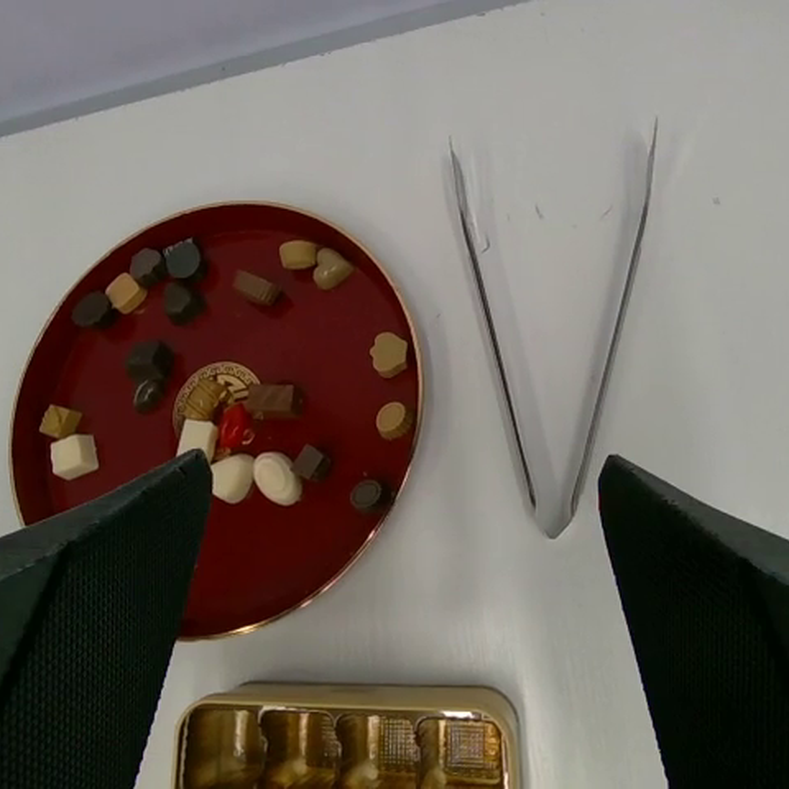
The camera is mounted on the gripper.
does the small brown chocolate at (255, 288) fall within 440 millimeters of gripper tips yes
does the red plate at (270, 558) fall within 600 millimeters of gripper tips yes
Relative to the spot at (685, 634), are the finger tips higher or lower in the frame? higher
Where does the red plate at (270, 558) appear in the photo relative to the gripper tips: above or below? below
